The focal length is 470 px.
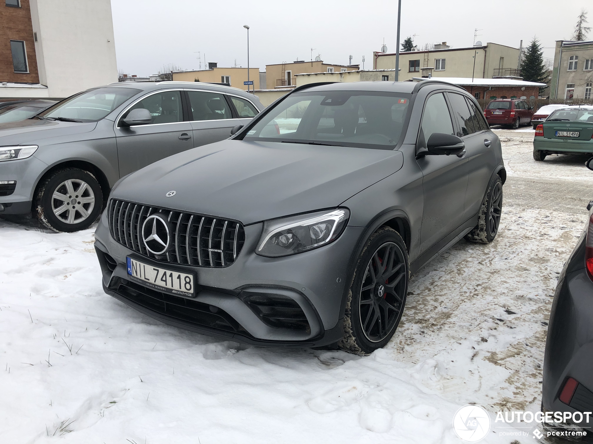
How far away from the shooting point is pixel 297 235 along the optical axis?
244 cm

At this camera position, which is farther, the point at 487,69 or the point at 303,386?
the point at 487,69

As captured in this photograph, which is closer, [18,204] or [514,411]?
[514,411]

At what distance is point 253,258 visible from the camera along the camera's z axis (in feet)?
7.96

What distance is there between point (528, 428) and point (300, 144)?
236cm

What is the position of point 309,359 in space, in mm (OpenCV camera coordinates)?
(79, 837, 2846)

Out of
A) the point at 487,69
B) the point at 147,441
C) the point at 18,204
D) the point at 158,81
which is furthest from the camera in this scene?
the point at 487,69

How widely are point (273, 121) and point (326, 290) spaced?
218 centimetres

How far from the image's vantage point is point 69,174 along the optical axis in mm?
5207

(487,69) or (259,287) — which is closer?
(259,287)

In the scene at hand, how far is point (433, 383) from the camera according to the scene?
2.62 meters

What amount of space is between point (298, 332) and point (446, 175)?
1980 mm

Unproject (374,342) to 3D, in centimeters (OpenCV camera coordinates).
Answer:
(48, 74, 285)

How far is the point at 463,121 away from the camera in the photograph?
4594mm

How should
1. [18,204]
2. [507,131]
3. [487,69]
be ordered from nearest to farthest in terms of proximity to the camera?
1. [18,204]
2. [507,131]
3. [487,69]

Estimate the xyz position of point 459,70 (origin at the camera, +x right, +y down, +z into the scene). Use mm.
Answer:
(18961, -17620, 54281)

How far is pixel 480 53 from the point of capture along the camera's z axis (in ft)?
176

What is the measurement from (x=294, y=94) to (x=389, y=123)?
1.18 m

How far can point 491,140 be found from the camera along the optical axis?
5.12 m

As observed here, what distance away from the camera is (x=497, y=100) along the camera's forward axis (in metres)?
27.0

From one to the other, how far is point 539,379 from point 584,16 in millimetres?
82524

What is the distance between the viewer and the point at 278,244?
243cm

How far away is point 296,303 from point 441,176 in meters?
1.84
